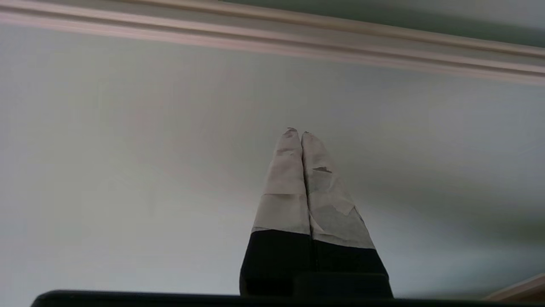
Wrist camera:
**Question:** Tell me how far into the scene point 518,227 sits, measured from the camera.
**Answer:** Its depth is about 398 millimeters.

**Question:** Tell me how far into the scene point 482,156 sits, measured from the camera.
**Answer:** Its depth is about 293 millimeters.

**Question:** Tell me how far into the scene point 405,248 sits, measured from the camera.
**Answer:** Its depth is about 436 millimeters.

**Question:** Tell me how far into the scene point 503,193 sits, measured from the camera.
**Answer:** Its depth is about 331 millimeters.

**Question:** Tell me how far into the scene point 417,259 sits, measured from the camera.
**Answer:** Its depth is about 474 millimeters.

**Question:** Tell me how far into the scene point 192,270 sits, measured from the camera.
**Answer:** Its depth is about 435 millimeters.

